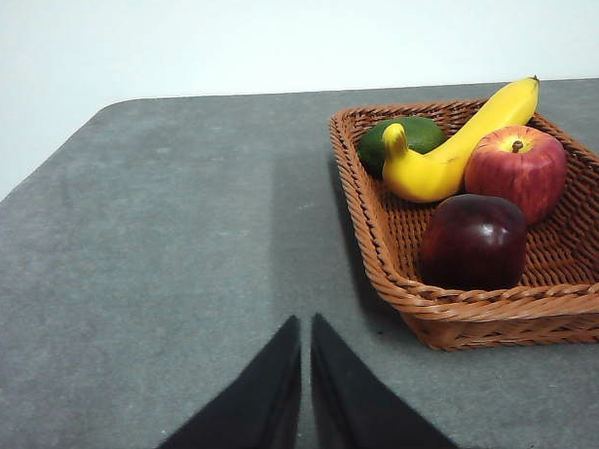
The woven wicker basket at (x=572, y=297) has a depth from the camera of eight inches.
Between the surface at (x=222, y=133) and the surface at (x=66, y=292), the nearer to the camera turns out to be the surface at (x=66, y=292).
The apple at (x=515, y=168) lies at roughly twelve inches from the camera.
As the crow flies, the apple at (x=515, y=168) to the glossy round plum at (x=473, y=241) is three inches.
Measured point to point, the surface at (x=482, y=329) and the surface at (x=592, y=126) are seventeen inches apart.
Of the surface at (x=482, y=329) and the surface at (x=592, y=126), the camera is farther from the surface at (x=592, y=126).
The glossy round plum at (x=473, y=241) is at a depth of ten inches.
